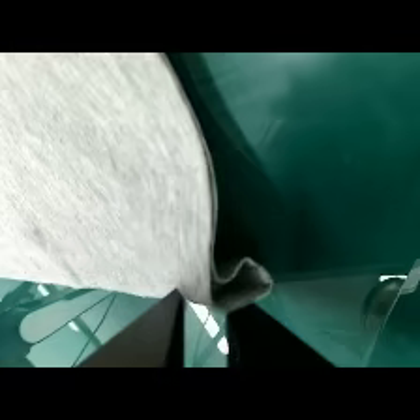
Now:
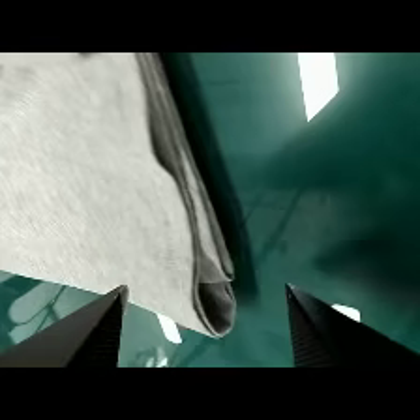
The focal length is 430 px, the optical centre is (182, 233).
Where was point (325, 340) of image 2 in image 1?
on the gripper
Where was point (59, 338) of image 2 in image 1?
on the gripper
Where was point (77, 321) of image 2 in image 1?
on the gripper
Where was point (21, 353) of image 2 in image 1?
on the gripper
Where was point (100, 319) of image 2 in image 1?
on the gripper
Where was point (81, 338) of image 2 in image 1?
on the gripper
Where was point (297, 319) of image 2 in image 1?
on the gripper
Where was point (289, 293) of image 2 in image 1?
on the gripper
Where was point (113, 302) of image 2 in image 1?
on the gripper
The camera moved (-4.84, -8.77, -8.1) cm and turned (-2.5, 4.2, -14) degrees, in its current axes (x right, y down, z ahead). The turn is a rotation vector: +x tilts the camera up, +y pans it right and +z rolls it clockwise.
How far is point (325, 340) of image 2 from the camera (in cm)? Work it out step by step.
In image 1: it moves with the camera, so can't triangulate
Estimated depth: about 12.6 cm
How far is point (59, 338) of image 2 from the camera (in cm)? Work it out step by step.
In image 1: it moves with the camera, so can't triangulate
Estimated depth: about 11.9 cm
